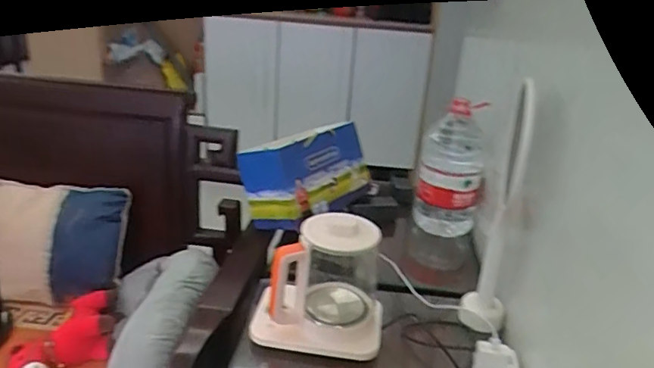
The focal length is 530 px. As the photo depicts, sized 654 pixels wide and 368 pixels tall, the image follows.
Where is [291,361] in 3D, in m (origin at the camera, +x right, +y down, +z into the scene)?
(-0.064, 0.316, 0.945)

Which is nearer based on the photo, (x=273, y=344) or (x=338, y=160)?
(x=273, y=344)

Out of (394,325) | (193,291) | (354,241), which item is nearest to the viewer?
(354,241)

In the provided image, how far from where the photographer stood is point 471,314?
1047 mm

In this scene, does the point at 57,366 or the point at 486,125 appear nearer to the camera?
the point at 57,366

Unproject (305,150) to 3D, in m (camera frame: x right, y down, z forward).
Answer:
(-0.053, -0.082, 1.296)

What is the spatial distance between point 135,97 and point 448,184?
803 mm

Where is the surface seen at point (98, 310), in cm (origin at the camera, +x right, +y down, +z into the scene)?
(-54.5, 30.0, 126.5)

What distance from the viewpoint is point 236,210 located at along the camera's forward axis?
4.654ft

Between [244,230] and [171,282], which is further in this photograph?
[244,230]

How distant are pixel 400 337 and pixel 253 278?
34.0 centimetres

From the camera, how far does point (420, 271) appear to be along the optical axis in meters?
1.40

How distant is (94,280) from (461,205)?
949 mm

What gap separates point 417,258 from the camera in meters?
1.41

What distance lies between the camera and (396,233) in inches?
58.18

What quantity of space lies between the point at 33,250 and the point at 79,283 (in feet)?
0.45

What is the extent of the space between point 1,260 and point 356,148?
925 mm

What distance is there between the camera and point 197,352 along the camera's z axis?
3.216 ft

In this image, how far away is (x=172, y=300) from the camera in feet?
3.38

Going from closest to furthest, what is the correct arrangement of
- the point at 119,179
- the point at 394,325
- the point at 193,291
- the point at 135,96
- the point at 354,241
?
1. the point at 354,241
2. the point at 394,325
3. the point at 193,291
4. the point at 135,96
5. the point at 119,179

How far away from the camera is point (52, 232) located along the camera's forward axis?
1.31 meters

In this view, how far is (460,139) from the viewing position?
1.28m

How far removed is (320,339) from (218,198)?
573 millimetres
